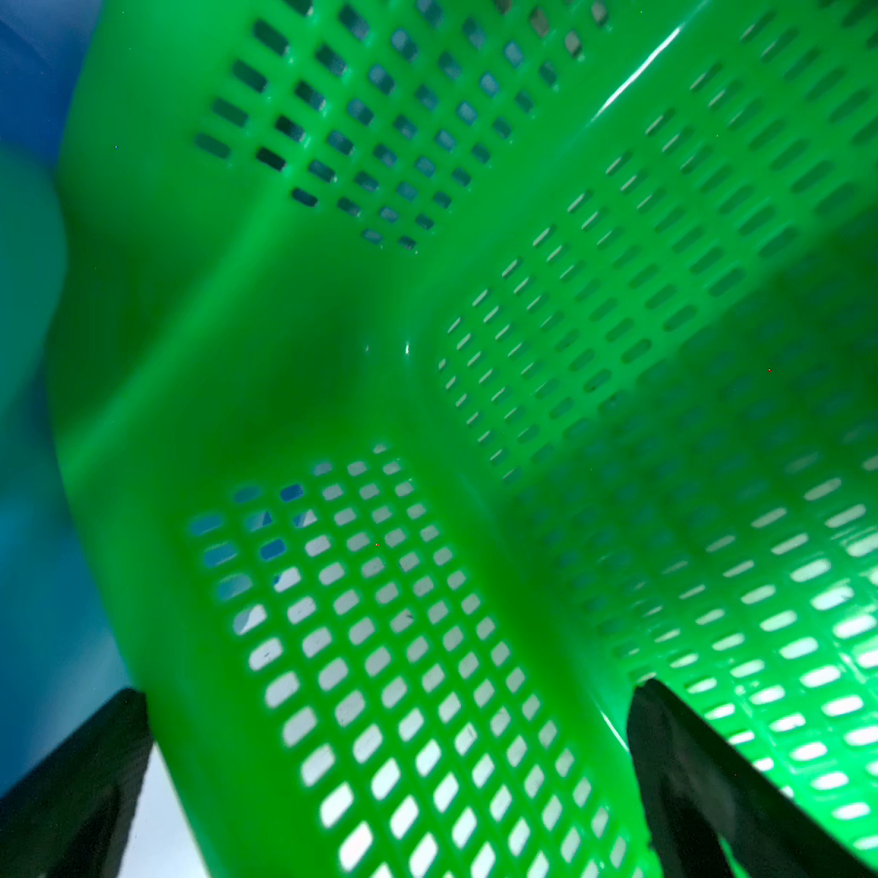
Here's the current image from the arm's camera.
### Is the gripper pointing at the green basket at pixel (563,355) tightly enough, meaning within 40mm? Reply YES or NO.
NO.

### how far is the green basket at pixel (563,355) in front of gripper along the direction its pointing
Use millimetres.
I'd say 82mm.

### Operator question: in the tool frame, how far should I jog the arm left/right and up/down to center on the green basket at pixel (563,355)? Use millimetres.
Move 55mm right and 39mm up.

